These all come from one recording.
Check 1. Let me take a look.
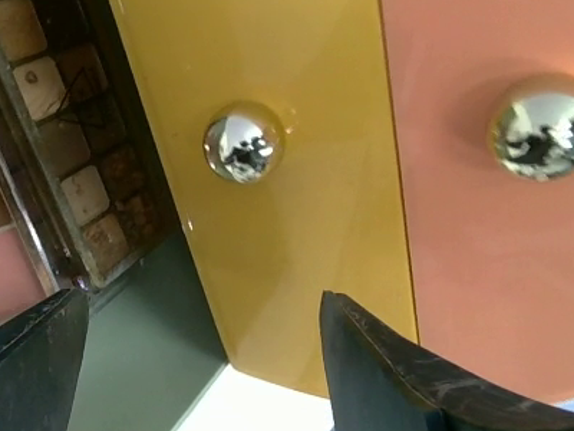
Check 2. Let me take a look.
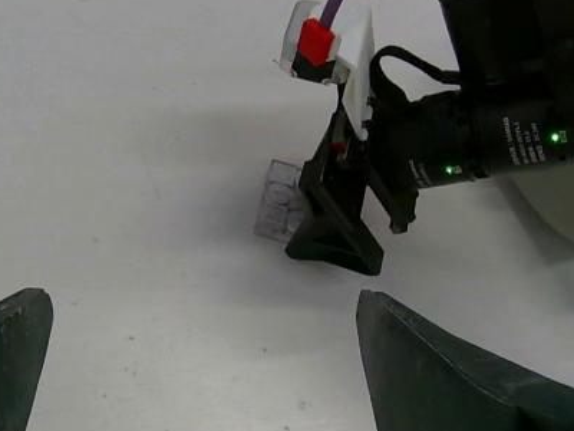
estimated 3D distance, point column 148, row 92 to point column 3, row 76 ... 12.6 cm.
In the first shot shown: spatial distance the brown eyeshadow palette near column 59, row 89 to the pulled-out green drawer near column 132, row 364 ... 10.8 cm.
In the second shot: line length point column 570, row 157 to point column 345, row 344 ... 19.5 cm.
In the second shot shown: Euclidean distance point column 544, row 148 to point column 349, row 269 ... 15.4 cm.
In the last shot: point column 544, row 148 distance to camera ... 31.2 cm.
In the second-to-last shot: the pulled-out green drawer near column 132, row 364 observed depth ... 21.6 cm.
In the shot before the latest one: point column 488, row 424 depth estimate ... 6.4 cm.
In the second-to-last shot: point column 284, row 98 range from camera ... 15.4 cm.
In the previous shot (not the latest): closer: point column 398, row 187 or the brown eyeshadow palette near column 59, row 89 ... Point column 398, row 187.
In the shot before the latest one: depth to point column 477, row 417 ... 6.9 cm.
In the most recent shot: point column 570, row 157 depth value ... 30.7 cm.
